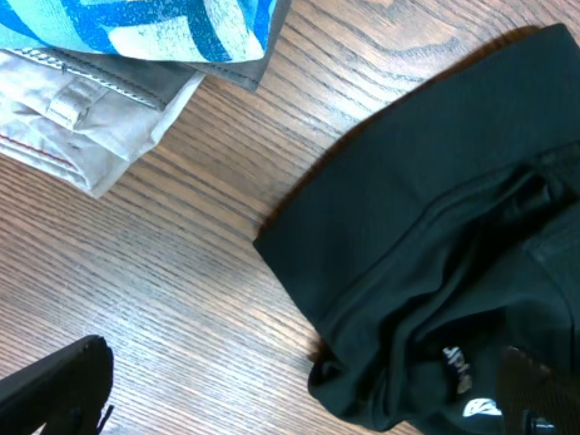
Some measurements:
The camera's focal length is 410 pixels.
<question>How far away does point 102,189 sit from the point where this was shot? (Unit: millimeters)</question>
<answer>186 mm</answer>
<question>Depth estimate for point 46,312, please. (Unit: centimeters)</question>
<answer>22.3 cm</answer>
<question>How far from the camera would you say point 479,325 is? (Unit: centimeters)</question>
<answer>20.6 cm</answer>
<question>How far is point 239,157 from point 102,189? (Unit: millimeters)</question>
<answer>65 mm</answer>
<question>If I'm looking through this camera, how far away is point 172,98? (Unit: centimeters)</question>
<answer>15.5 cm</answer>
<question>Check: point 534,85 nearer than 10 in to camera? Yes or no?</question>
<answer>yes</answer>
